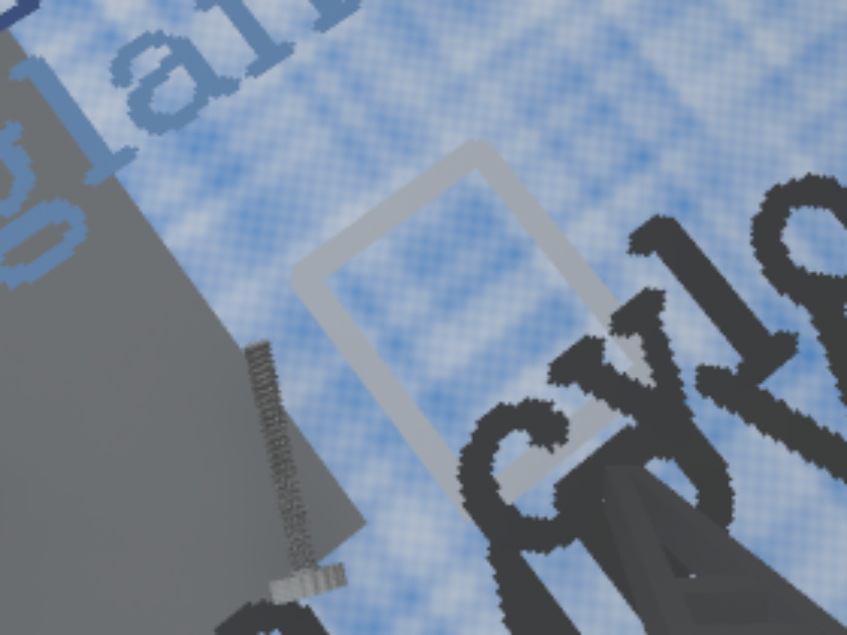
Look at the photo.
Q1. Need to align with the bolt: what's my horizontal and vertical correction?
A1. Left by 0.001 m, then up by 0.000 m

